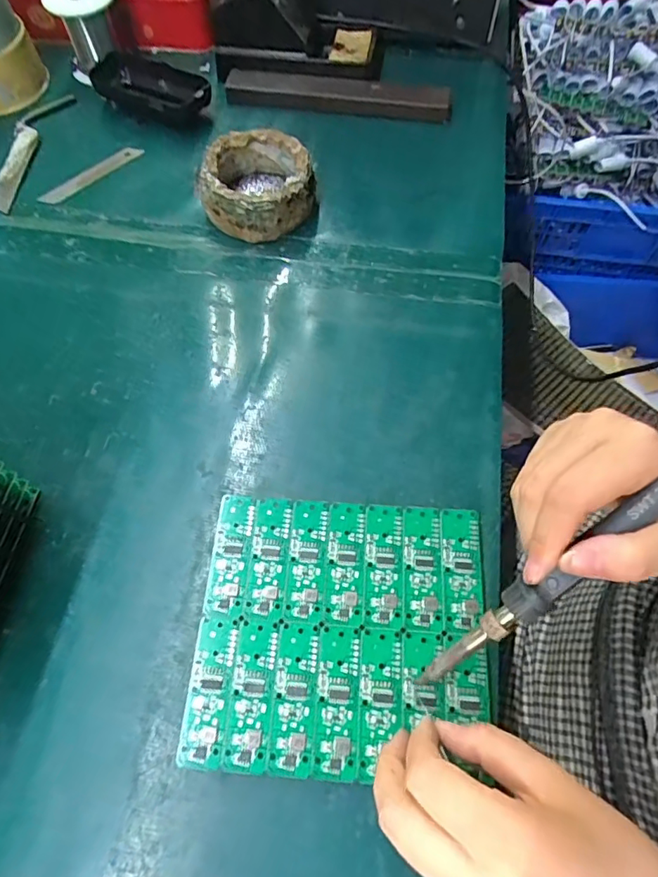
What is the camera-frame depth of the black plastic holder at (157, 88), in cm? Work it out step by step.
Edge pixels: (94, 66), (203, 110)
True span across the view ~ 10.9 cm
Span in the image = sqrt((203 - 94)**2 + (110 - 66)**2) = 118 px
Focal length ~ 510 px
Distance from the camera = focal length * true span / span in the image = 510 * 10.9 / 118 = 47.1 cm
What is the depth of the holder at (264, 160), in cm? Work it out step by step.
Edge pixels: (198, 186), (316, 186)
True span across the view ~ 9.5 cm
Span in the image = 316 - 198 = 118 px
Distance from the camera = focal length * true span / span in the image = 510 * 9.5 / 118 = 41.1 cm
